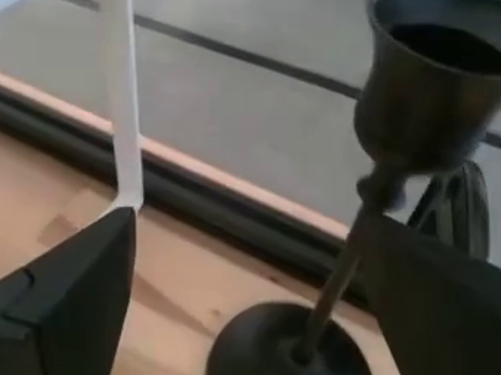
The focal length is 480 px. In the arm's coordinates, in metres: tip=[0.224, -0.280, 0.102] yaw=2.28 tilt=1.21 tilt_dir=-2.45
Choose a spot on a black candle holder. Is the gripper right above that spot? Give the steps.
Black candle holder: pixel (402, 160)
Spot straight below the gripper: below the image
Gap right in the image ~ 0.026 m
Gap up in the image ~ -0.004 m
Image right, in the arm's axes = (cos(yaw), sin(yaw)) = (cos(2.28), sin(2.28)) = (-0.651, 0.759)
Image up, in the arm's axes = (-sin(yaw), cos(yaw)) = (-0.759, -0.651)
Move = gap right * image right + gap up * image up = 0.026 * (-0.651, 0.759) + (-0.004) * (-0.759, -0.651) = (-0.014, 0.022) m
Goal = tip + move = (0.224, -0.280) + (-0.014, 0.022) = (0.210, -0.258) m
Distance to move = sqrt((-0.014)**2 + 0.022**2) = 0.026 m
Lined up (within 0.02 m)? 0.026 >= 0.02, so no
